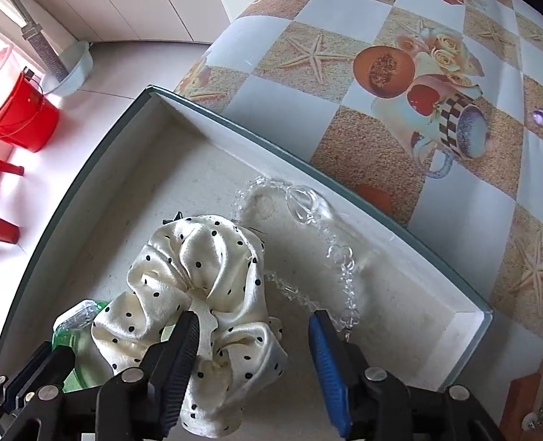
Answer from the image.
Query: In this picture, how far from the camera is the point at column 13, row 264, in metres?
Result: 0.906 m
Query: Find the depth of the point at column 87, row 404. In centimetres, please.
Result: 5.9 cm
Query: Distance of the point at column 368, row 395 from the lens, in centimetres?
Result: 6.8 cm
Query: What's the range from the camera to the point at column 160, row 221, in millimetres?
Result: 161 mm
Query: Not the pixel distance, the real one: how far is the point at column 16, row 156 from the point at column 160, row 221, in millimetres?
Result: 1579 mm
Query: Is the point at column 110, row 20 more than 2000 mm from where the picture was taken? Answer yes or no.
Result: no
